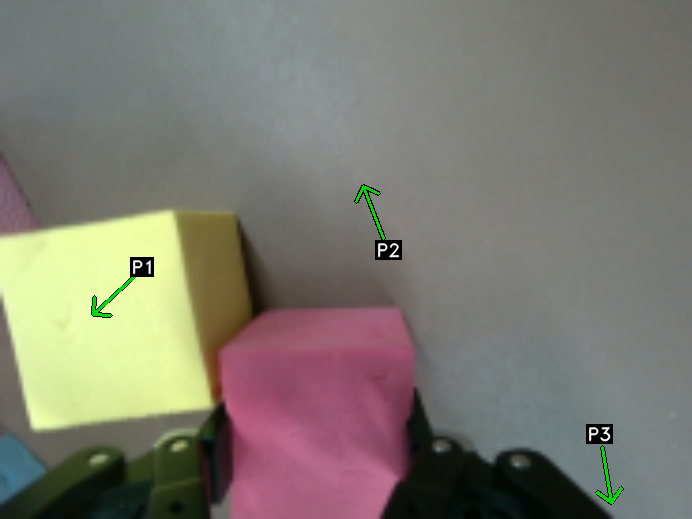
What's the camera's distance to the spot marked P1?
12.7 cm

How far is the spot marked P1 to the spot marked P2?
11.0 cm

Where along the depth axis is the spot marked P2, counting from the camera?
17.8 cm

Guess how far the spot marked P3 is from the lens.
18.8 cm

